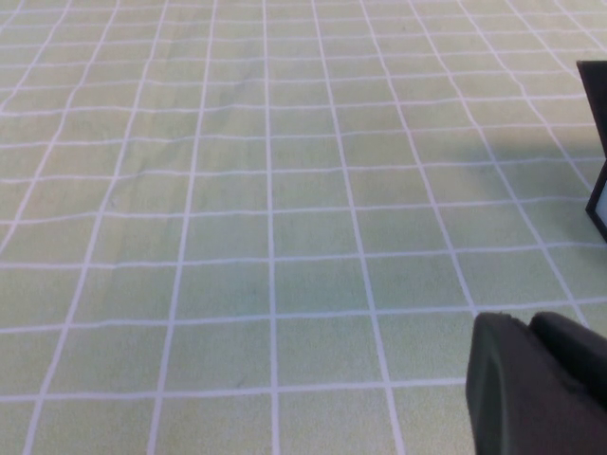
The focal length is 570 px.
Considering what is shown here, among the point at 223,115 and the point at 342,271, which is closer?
the point at 342,271

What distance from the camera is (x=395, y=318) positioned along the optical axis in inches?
11.25

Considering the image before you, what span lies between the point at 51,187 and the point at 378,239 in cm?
21.8

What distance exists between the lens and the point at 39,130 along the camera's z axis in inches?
17.22

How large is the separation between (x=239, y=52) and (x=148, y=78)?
0.289ft

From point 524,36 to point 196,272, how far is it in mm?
391

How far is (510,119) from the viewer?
1.376 feet

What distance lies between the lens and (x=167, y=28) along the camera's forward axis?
22.79 inches

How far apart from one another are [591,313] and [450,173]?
12.9cm

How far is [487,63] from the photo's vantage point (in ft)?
1.61

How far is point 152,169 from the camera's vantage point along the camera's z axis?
1.288ft

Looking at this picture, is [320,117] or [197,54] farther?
[197,54]

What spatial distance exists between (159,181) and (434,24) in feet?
1.09

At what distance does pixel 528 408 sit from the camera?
0.241 feet

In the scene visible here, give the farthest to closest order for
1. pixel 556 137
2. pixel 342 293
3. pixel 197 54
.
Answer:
pixel 197 54, pixel 556 137, pixel 342 293

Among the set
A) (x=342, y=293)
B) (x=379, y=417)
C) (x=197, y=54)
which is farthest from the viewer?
(x=197, y=54)

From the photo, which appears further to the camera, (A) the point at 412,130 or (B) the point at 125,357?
(A) the point at 412,130

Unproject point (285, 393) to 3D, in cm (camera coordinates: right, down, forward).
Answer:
(-0.6, 7.1, 25.6)

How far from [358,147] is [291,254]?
0.12 m

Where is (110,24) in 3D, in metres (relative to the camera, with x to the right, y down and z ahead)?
(-0.194, -0.217, 0.592)

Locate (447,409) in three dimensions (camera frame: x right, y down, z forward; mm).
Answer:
(63, 75, 247)

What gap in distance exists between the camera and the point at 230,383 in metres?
0.26

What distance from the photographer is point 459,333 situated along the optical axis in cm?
27.7
